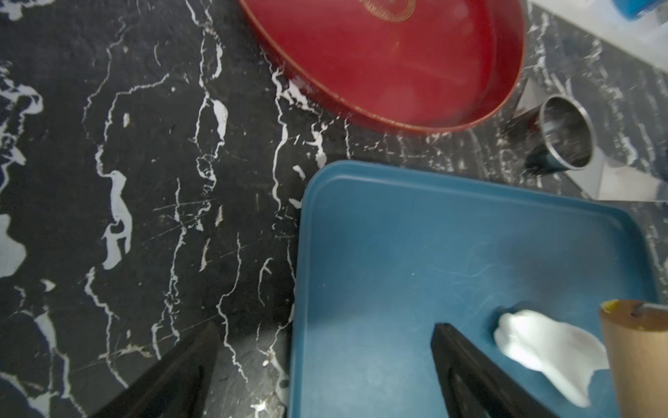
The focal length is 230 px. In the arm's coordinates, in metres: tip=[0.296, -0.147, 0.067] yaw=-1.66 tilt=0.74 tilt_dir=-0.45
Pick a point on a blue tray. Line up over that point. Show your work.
Blue tray: pixel (423, 248)
Spot straight below the gripper: (299, 307)
Error right in the image: about 0.097 m
Error up in the image: about 0.035 m
Image right, in the arm's axes = (cos(yaw), sin(yaw)) = (cos(-1.66), sin(-1.66)) = (-0.089, -0.996)
Image up, in the arm's axes = (-sin(yaw), cos(yaw)) = (0.996, -0.089)
Move = error right * image right + error up * image up = 0.097 * (-0.089, -0.996) + 0.035 * (0.996, -0.089) = (0.026, -0.100) m
Goal = tip + move = (0.296, -0.147) + (0.026, -0.100) = (0.322, -0.247) m
Length of the move = sqrt(0.026^2 + (-0.100)^2) = 0.103 m
Lined up to begin with (within 0.02 m)? 0.103 >= 0.02, so no
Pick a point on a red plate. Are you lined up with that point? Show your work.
Red plate: pixel (411, 66)
Spot straight below the gripper: (299, 307)
Error right in the image: about 0.102 m
Error up in the image: about 0.193 m
Image right, in the arm's axes = (cos(yaw), sin(yaw)) = (cos(-1.66), sin(-1.66)) = (-0.089, -0.996)
Image up, in the arm's axes = (-sin(yaw), cos(yaw)) = (0.996, -0.089)
Move = error right * image right + error up * image up = 0.102 * (-0.089, -0.996) + 0.193 * (0.996, -0.089) = (0.183, -0.119) m
Goal = tip + move = (0.296, -0.147) + (0.183, -0.119) = (0.479, -0.266) m
Length of the move = sqrt(0.183^2 + (-0.119)^2) = 0.218 m
Lined up (within 0.02 m)? 0.218 >= 0.02, so no
